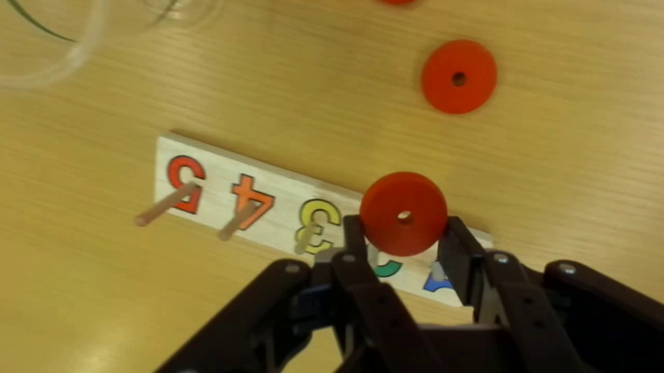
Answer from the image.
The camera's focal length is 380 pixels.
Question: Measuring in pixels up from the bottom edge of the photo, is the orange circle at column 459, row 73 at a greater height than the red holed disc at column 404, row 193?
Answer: Yes

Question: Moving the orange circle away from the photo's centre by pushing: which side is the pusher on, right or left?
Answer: Left

